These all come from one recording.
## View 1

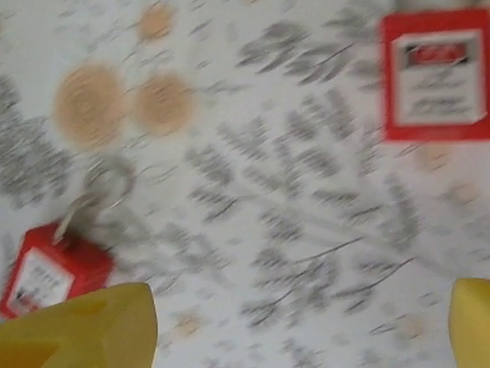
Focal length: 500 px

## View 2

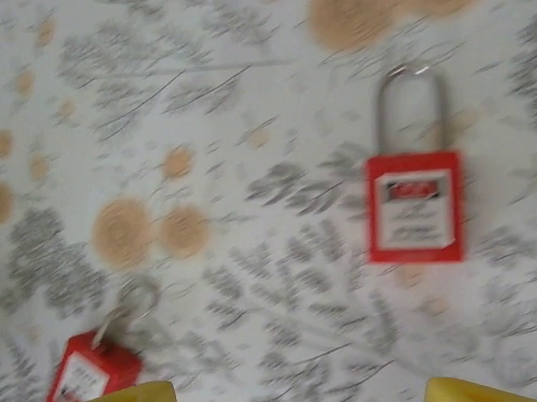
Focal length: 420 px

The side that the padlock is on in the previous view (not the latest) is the right.
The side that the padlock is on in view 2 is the right.
